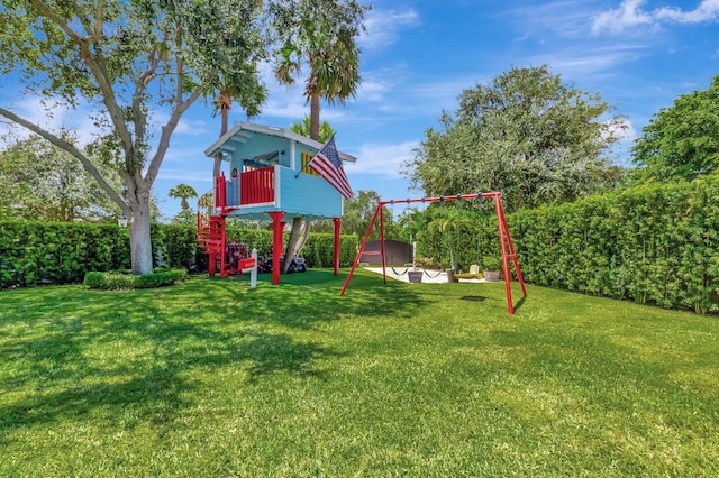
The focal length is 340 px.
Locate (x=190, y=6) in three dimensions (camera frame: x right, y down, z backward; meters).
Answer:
(-3.55, -4.89, -7.04)

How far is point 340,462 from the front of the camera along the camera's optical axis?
2.20 m

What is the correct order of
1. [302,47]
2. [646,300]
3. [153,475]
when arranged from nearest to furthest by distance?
[153,475] < [646,300] < [302,47]

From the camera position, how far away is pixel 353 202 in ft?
147

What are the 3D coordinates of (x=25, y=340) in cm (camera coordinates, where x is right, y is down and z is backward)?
(-469, 143, -471)

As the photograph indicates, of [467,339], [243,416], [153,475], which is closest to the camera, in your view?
[153,475]

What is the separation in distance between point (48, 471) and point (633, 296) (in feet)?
33.5

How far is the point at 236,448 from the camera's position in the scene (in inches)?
92.4

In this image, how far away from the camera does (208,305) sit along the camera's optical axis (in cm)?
728

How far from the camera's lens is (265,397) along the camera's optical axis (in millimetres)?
3100

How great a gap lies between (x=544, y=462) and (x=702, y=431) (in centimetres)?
147

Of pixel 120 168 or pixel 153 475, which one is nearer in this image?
pixel 153 475

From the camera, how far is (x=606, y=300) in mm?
8180

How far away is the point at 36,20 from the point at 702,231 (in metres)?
18.0

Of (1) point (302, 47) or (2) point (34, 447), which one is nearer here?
(2) point (34, 447)

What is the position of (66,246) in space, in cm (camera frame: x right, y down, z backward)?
(-910, 23, -1045)

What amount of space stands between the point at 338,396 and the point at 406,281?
998 centimetres

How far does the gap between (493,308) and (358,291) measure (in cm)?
381

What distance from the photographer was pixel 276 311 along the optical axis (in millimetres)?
6828

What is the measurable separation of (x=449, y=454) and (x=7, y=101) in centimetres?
1424

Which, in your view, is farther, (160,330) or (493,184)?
(493,184)

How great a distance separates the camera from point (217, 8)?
7.39m

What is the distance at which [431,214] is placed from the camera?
18.8 m
